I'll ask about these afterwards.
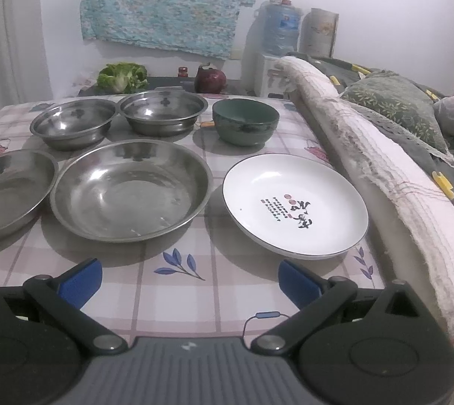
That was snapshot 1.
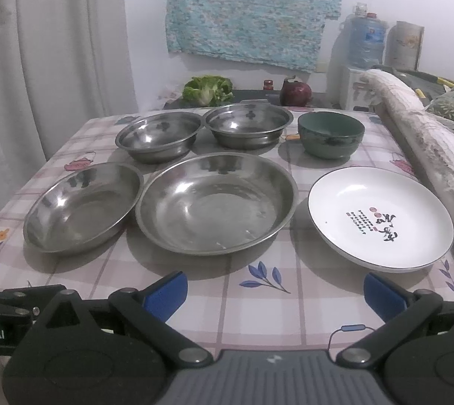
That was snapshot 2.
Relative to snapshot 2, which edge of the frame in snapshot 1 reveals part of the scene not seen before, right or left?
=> right
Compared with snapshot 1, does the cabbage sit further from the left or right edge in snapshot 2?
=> left
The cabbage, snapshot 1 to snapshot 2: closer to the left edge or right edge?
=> right edge
